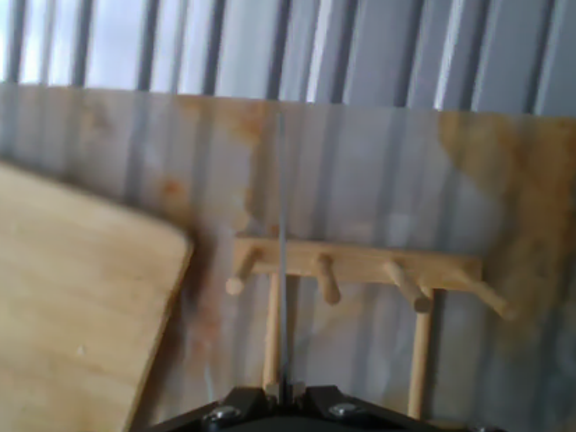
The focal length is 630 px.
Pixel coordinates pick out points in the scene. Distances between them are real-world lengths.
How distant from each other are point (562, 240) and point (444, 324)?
9.2 cm

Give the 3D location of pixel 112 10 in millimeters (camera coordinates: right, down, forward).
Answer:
(-106, -125, 386)

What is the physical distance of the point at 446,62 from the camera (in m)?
0.388

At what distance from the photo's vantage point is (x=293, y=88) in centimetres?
39.1

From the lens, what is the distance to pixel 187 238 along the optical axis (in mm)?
384

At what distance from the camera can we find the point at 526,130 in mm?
391

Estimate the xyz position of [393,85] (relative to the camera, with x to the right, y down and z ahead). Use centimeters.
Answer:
(6.6, -8.1, 39.0)

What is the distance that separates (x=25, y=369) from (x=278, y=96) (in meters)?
0.231

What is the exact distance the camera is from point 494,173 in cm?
39.4

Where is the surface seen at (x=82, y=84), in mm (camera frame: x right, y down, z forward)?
(-126, -81, 391)

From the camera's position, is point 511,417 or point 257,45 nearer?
point 257,45

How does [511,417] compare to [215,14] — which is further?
[511,417]

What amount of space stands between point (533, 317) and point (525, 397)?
0.055m

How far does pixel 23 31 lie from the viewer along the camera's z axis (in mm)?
388

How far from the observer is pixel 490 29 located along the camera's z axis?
15.18 inches

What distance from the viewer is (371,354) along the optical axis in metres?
0.409

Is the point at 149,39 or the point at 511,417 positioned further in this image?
the point at 511,417

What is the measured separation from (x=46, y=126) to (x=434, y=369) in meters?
0.290

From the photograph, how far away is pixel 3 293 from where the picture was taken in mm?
387

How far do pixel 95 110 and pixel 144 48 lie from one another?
0.049 meters
